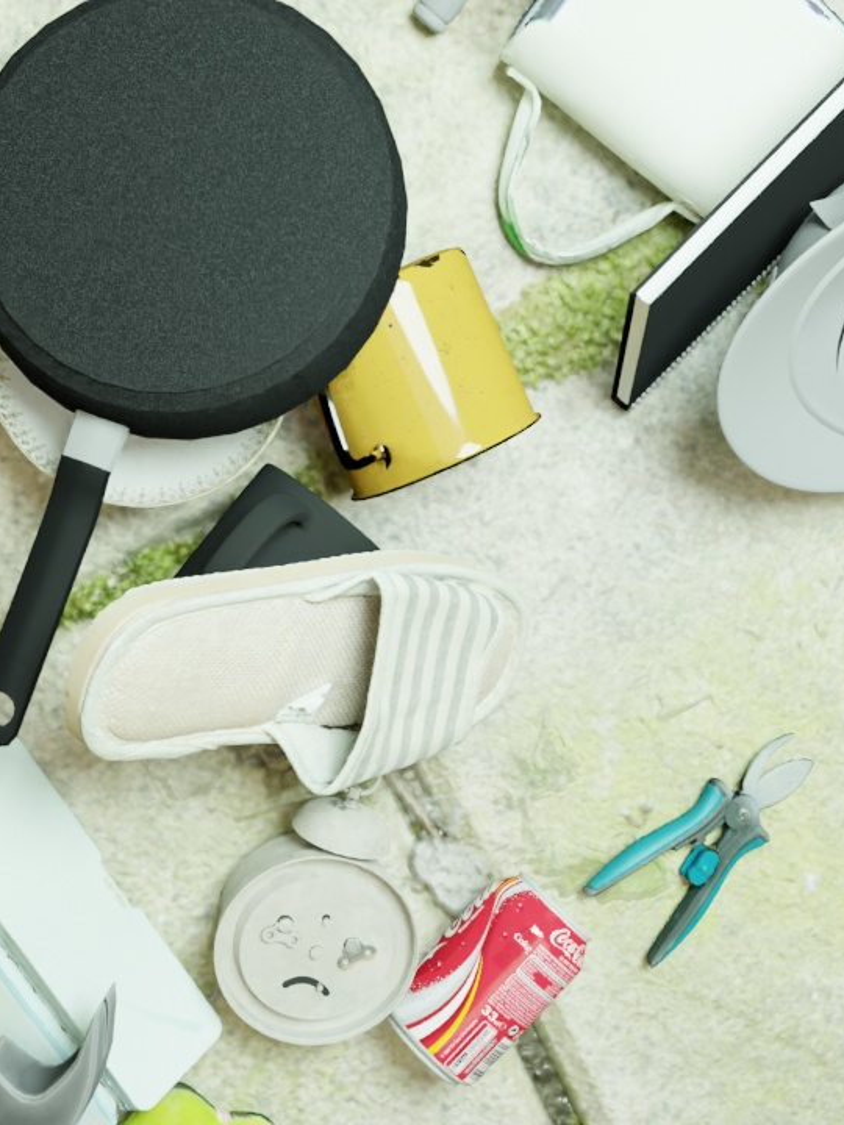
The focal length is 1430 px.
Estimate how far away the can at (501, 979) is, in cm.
75.8
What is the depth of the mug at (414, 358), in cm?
69.0
